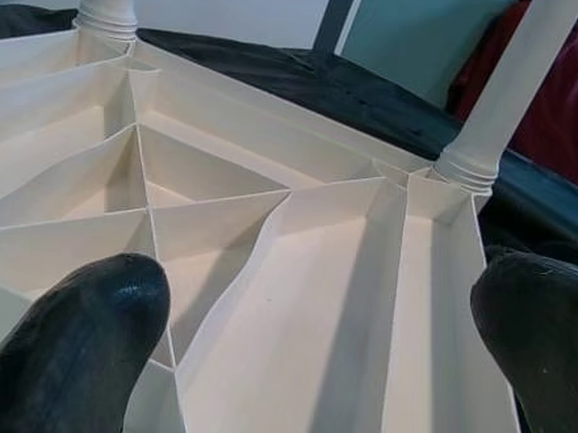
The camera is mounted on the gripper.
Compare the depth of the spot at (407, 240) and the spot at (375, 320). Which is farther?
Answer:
the spot at (407, 240)
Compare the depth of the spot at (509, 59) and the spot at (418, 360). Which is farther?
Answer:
the spot at (509, 59)
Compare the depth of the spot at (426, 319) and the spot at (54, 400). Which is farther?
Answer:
the spot at (426, 319)
